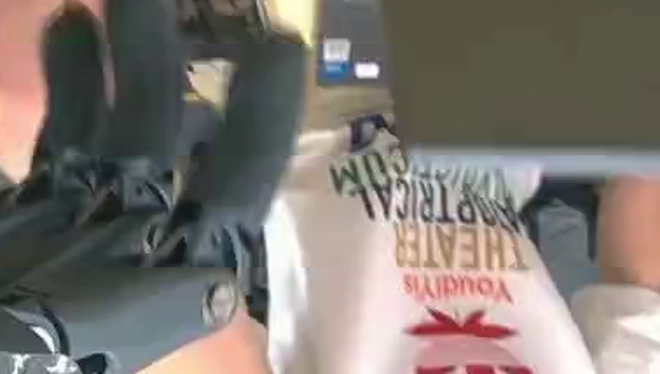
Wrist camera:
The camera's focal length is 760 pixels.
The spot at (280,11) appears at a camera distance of 52 cm.
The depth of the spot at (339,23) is 52 cm.
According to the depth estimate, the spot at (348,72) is 57 cm from the camera.
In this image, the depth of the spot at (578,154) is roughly 18 cm.
